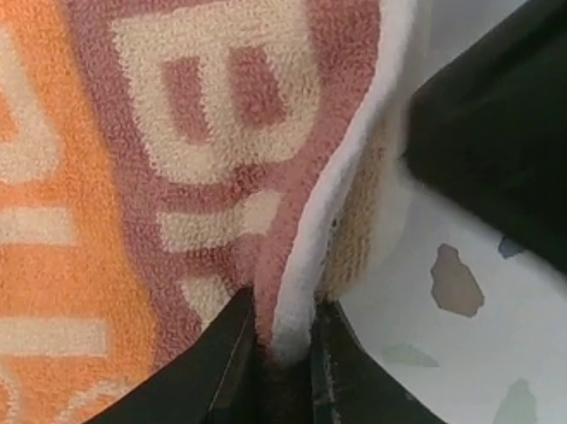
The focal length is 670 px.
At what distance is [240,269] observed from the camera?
14.4 cm

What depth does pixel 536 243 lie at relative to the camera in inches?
2.95

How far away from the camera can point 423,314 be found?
0.573 feet

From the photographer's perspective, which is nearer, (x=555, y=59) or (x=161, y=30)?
(x=555, y=59)

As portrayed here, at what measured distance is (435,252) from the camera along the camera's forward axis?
168 millimetres

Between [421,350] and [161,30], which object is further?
[421,350]

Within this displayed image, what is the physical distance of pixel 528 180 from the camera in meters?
0.075

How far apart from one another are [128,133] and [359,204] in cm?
4.9

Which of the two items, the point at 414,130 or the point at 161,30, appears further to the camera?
the point at 161,30

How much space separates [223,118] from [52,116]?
0.037m

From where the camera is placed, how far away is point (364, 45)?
12.1 centimetres

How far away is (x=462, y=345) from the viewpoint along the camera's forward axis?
176mm

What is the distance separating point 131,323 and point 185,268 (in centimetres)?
2.1

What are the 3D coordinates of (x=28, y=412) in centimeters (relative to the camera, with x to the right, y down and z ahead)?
(-6.3, 4.9, 17.0)

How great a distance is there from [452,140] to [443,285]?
9.5 cm

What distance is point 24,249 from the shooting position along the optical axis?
0.155 meters

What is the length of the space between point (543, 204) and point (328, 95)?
0.061 meters

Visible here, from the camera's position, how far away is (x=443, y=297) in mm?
172

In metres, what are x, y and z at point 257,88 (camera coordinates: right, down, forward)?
(-0.005, -0.024, 0.128)

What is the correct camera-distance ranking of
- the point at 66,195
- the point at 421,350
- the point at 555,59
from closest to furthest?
1. the point at 555,59
2. the point at 66,195
3. the point at 421,350

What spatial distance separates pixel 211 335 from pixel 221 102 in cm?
4.5

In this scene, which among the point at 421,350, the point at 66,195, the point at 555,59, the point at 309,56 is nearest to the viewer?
the point at 555,59

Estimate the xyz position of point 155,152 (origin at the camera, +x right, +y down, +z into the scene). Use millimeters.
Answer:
(-26, -12, 138)
